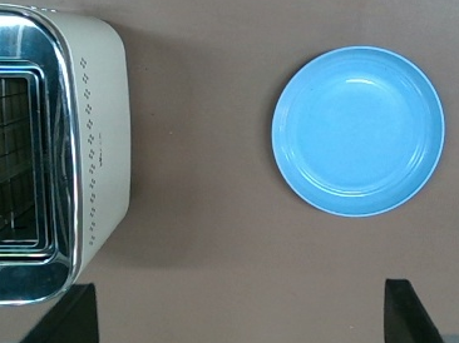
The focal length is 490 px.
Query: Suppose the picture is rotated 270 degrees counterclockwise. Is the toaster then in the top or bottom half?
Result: top
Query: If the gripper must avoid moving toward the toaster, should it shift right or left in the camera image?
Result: right
